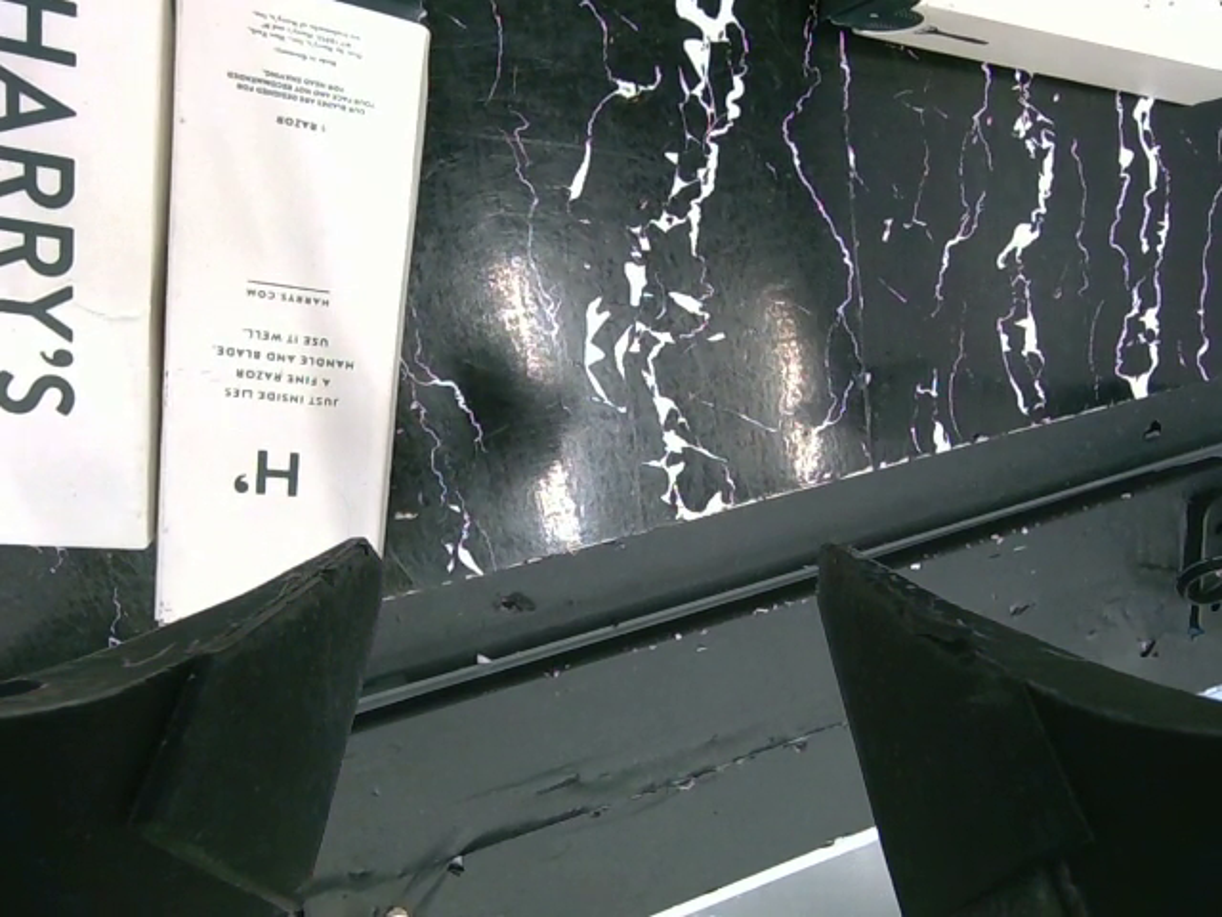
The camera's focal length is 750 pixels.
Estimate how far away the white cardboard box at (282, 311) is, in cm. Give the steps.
Physical size ≈ 5.7 cm
Opposite edges: (167, 307), (401, 316)
Size in the image = √((401 − 167)² + (316 − 307)²) = 234 px
Depth = focal length × physical size / size in the image = 750 × 5.7 / 234 = 18.3 cm
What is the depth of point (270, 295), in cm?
18.9
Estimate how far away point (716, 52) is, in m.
0.243
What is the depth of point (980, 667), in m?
0.087
